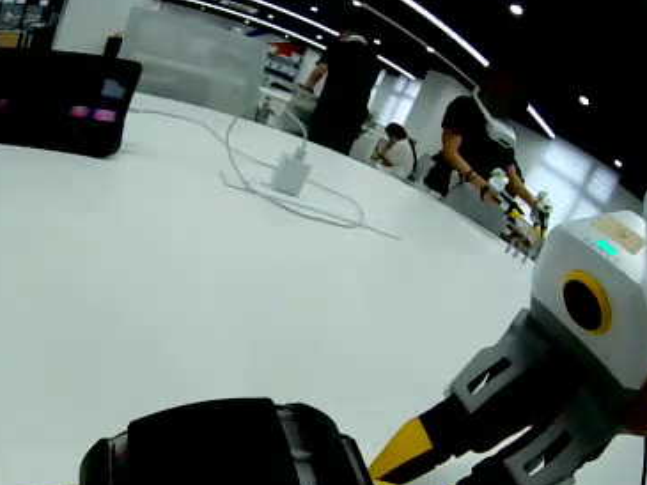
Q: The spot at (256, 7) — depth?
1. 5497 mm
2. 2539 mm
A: 1
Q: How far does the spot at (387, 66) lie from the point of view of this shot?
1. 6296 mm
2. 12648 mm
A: 1
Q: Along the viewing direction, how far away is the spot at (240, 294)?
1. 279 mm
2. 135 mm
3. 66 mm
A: 1
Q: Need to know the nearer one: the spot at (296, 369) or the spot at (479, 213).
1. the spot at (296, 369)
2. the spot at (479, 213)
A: 1
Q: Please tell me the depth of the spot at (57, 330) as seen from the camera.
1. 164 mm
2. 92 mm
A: 1
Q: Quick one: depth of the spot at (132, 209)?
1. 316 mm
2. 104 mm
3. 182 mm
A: 1
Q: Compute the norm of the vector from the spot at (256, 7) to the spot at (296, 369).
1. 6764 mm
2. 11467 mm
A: 1
